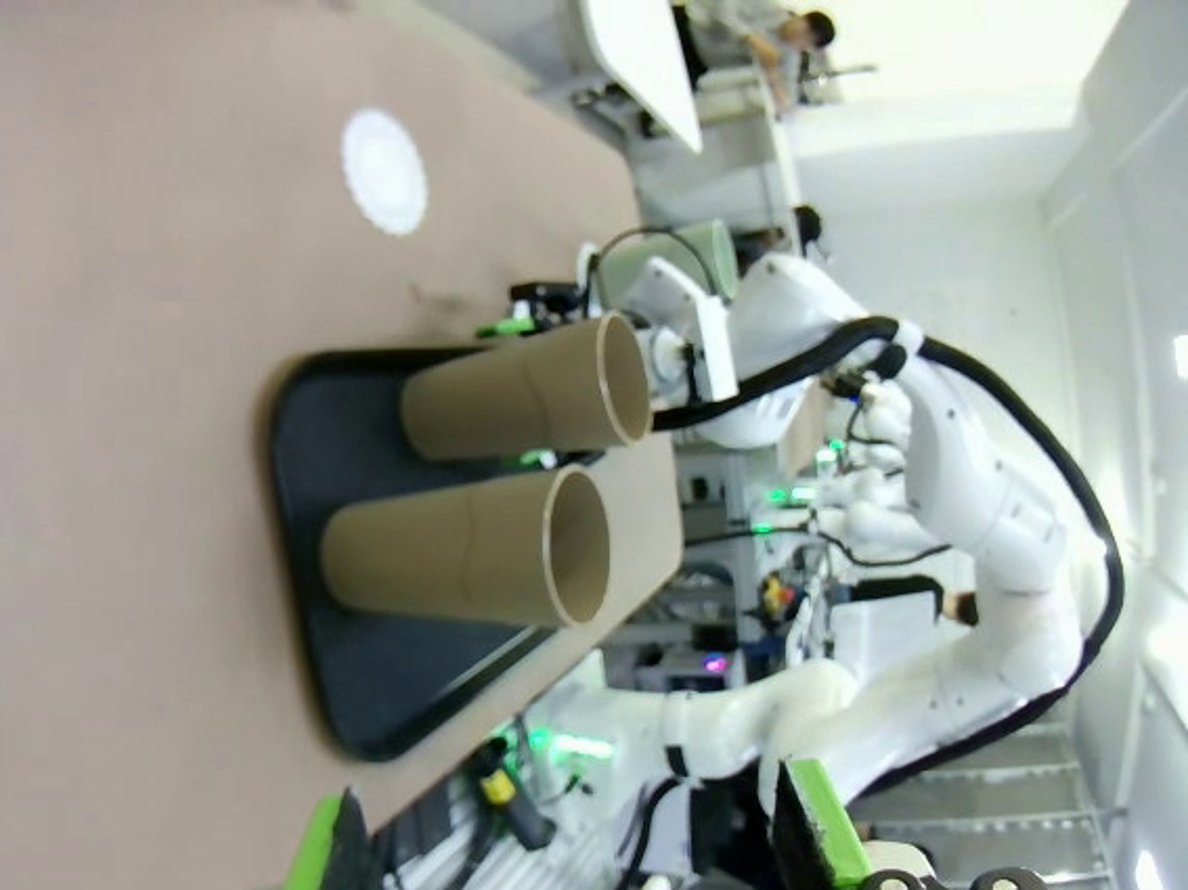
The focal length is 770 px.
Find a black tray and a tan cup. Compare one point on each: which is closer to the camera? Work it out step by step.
Black tray: pixel (394, 675), depth ≈ 50.5 cm
Tan cup: pixel (510, 549), depth ≈ 37.1 cm
Comparison: 37.1 < 50.5
Closer: tan cup
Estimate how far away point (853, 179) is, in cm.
352.1
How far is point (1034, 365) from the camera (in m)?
3.96
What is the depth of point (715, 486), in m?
2.45
